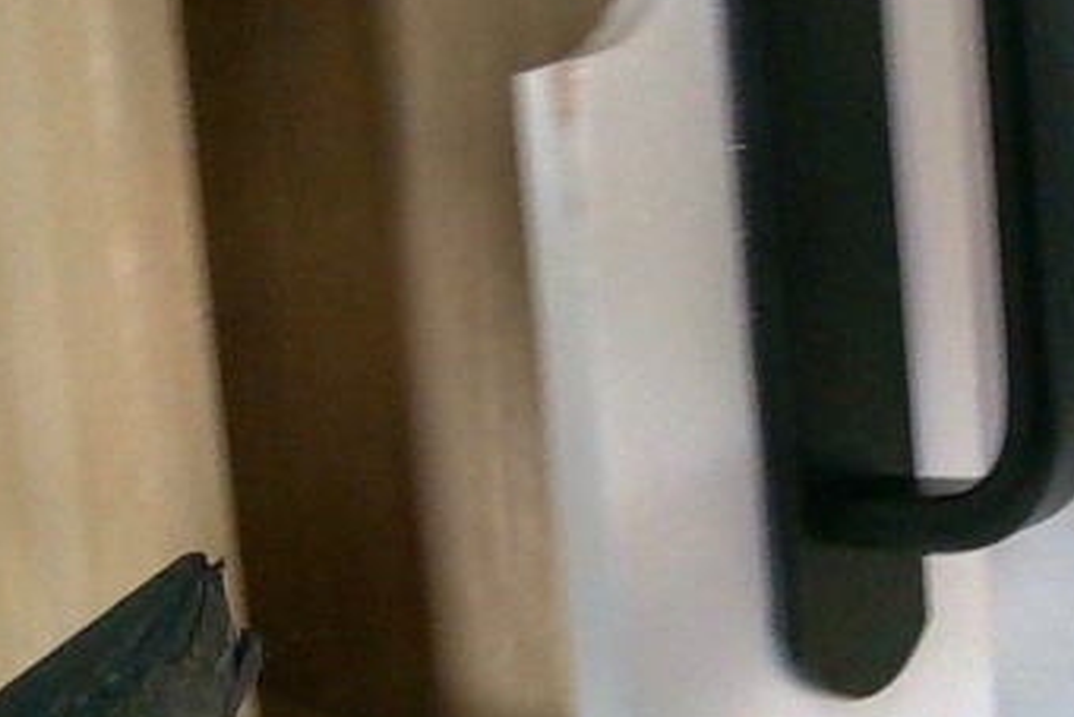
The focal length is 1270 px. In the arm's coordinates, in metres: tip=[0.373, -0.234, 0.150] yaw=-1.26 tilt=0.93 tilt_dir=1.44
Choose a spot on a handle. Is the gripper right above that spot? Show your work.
Handle: pixel (854, 519)
Where the gripper would land: (1030, 515)
Gap right in the image ≈ -0.022 m
Gap up in the image ≈ -0.006 m
Image right, in the arm's axes = (cos(yaw), sin(yaw)) = (cos(-1.26), sin(-1.26)) = (0.306, -0.952)
Image up, in the arm's axes = (-sin(yaw), cos(yaw)) = (0.952, 0.306)
Move = gap right * image right + gap up * image up = -0.022 * (0.306, -0.952) + (-0.006) * (0.952, 0.306) = (-0.012, 0.019) m
New position = tip + move = (0.373, -0.234) + (-0.012, 0.019) = (0.361, -0.215) m
Length of the move = sqrt((-0.012)^2 + 0.019^2) = 0.022 m
Lined up (within 0.02 m)? 0.022 >= 0.02, so no
